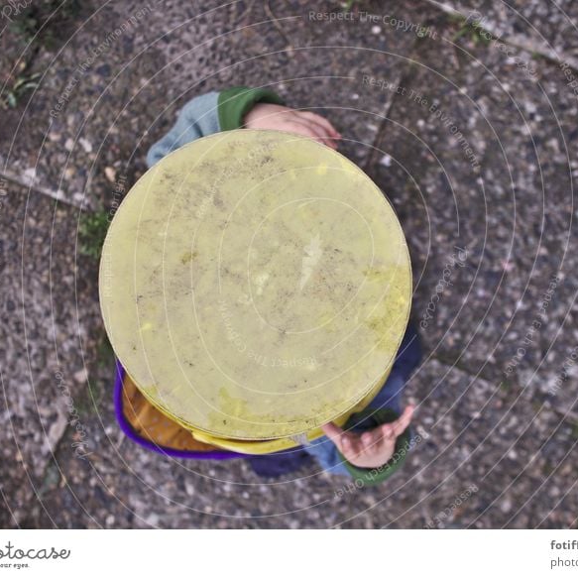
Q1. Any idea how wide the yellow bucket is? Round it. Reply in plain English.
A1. I'd estimate 28 cm.

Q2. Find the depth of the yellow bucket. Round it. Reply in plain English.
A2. About 80 cm from the camera.

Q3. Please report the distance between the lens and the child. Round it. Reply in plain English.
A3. Somewhere near 94 cm.

